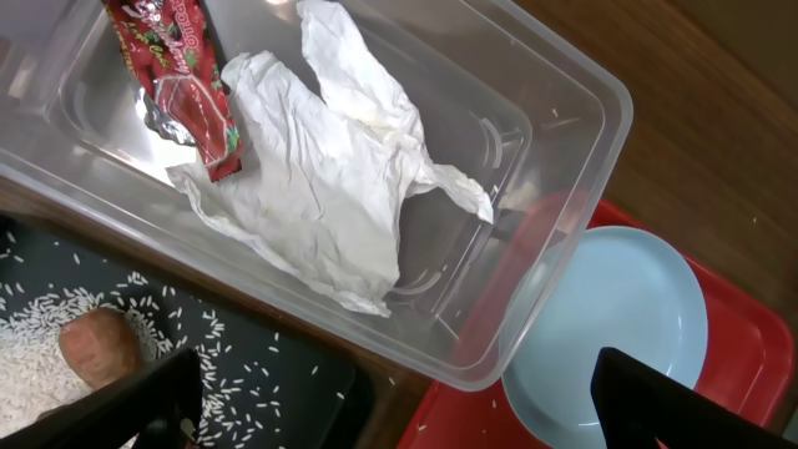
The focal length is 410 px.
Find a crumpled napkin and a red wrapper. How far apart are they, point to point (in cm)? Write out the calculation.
Crumpled napkin: at (323, 175), depth ≈ 27.2 cm
Red wrapper: at (187, 86), depth ≈ 25.2 cm
Difference across the image ≈ 9.8 cm
Depth difference = 27.2 - 25.2 = 2.0 cm
Total distance = √(difference across the image² + depth difference²) = √(9.8² + 2.0²) = 10.0 cm
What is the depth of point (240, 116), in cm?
25.9
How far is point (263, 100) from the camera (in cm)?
26.0
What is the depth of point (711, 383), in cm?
36.2
